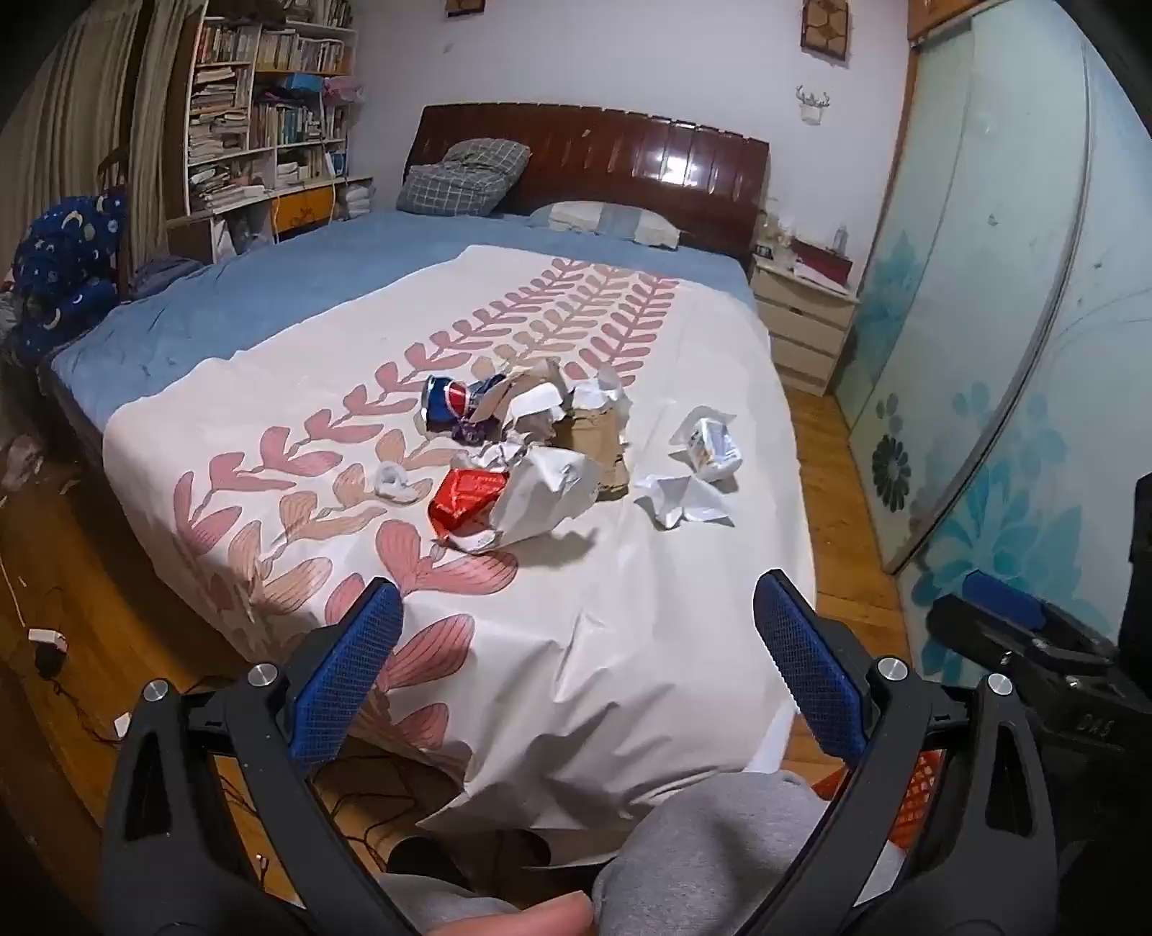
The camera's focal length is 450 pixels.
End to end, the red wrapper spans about 0.056 m.
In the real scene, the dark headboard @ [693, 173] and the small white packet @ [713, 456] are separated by 1.829 m, point to point.
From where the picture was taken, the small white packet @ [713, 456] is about 0.420 m away.
